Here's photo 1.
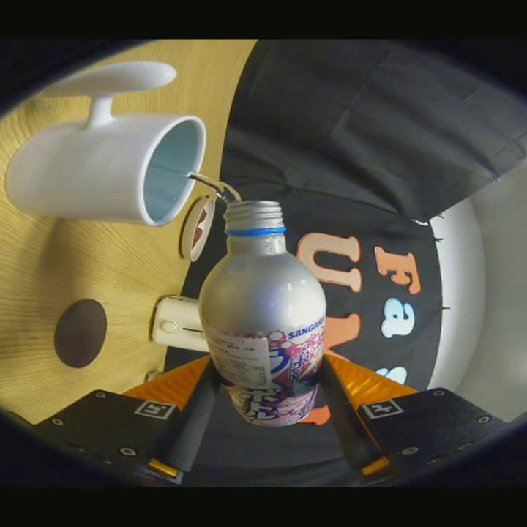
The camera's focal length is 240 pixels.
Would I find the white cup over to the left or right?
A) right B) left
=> B) left
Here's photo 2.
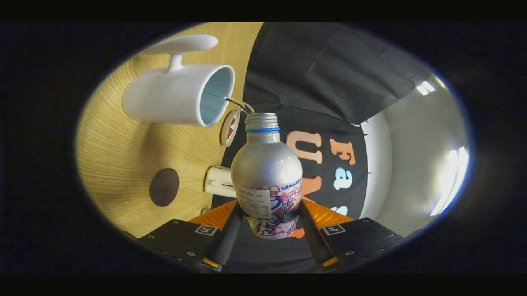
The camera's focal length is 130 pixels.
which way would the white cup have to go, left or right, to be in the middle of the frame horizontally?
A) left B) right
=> B) right
